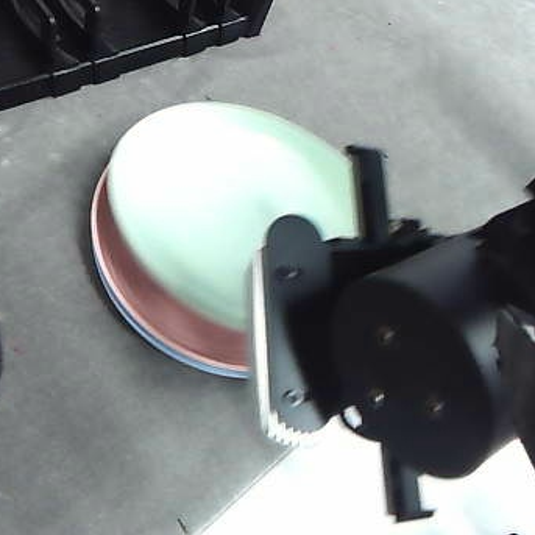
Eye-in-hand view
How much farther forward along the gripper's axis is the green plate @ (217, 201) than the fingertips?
0.352 m in the pointing direction.
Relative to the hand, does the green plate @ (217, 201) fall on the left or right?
Left for the green plate @ (217, 201).
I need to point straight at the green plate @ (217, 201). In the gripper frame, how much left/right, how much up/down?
Move 0.024 m left and 0.129 m down.
